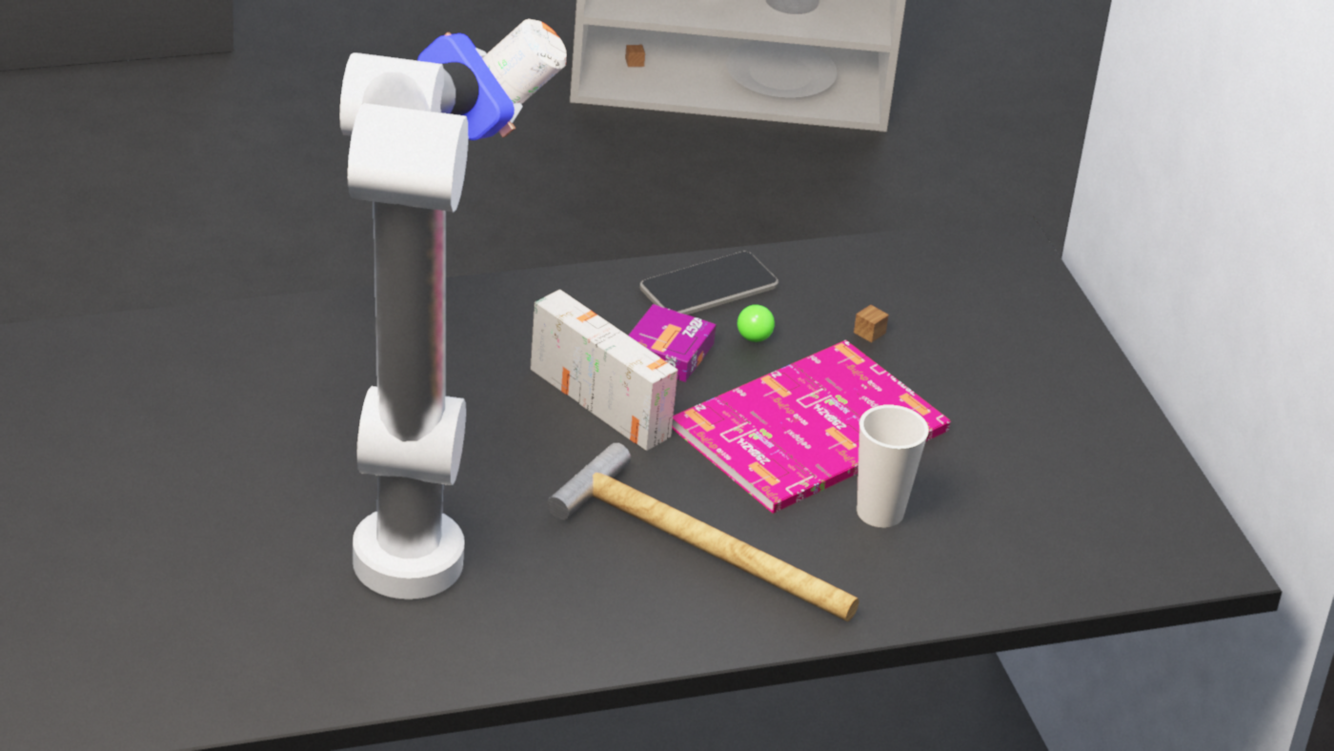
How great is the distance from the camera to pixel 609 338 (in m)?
3.020

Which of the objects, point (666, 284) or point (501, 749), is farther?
point (501, 749)

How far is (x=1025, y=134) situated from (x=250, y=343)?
6.773ft

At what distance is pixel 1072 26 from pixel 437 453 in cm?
270.0

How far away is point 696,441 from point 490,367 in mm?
246

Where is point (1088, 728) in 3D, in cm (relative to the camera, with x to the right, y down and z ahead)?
(51.5, 43.1, 357.6)

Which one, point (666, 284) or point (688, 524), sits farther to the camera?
point (666, 284)

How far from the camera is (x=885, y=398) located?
310.1 centimetres

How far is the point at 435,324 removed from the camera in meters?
2.617

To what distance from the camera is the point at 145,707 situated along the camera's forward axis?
2.671m

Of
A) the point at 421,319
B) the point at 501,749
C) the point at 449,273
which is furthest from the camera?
the point at 449,273

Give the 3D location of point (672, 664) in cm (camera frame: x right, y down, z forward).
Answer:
(0.5, 27.4, 277.1)

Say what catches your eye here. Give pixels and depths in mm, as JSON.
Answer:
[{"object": "phone", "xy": [710, 283], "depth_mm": 3252}, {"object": "book", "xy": [798, 424], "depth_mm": 3055}]

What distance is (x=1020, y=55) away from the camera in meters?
5.062

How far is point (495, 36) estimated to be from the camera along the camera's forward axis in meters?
4.977

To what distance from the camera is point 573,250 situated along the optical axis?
177.03 inches

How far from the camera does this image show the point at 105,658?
8.919ft

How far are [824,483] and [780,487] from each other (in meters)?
0.049
